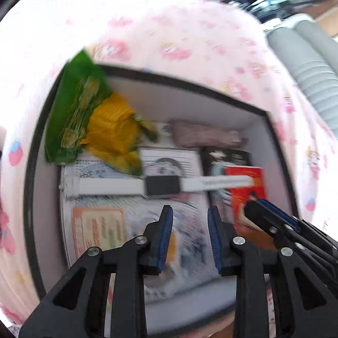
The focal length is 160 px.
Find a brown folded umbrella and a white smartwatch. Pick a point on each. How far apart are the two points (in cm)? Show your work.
Brown folded umbrella: at (205, 134), depth ≈ 23.2 cm
White smartwatch: at (161, 185), depth ≈ 16.9 cm
Gap across the image ≈ 8.8 cm
Depth gap = 23.2 - 16.9 = 6.3 cm
Straight-line distance = √(gap across the image² + depth gap²) = √(8.8² + 6.3²) = 10.8 cm
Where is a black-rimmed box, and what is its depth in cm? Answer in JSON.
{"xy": [178, 82], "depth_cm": 15.6}
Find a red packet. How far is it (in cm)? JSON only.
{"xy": [245, 190], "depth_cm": 21.4}
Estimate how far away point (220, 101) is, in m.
0.19
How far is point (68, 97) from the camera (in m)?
0.10
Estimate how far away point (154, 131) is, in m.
0.18
